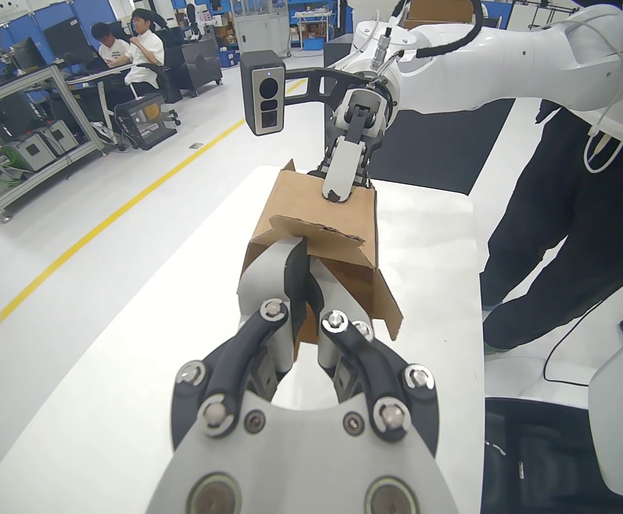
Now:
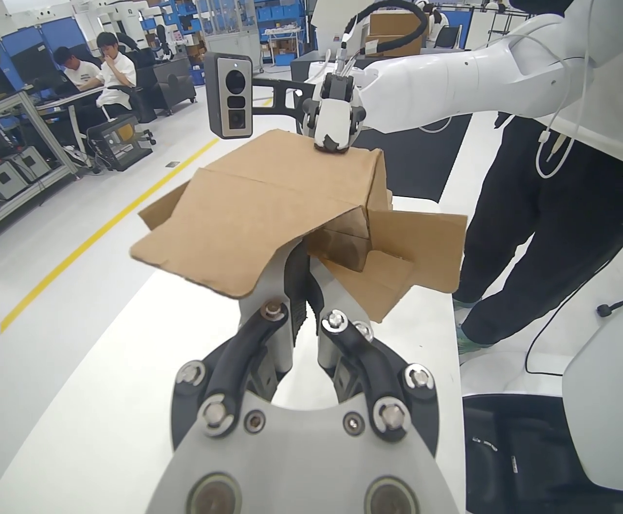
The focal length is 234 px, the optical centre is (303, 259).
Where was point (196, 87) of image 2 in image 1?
[223, 69]
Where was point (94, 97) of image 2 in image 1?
[123, 74]
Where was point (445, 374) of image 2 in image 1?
[468, 370]
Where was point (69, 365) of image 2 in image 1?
[89, 334]
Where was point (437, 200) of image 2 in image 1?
[467, 193]
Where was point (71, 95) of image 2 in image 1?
[100, 71]
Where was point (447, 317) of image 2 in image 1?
[474, 313]
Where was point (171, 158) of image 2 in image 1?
[195, 139]
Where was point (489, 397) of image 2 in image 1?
[503, 401]
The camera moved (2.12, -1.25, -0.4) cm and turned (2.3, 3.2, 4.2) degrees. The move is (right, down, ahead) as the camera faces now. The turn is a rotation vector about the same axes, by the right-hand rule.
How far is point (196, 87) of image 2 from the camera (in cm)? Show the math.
Same point in image 1: (223, 69)
Lens distortion: too large to triangulate
Depth by eye ≈ 464.0 cm
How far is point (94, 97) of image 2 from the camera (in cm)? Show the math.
Same point in image 1: (123, 74)
Lens distortion: too large to triangulate
Depth by eye ≈ 227.5 cm
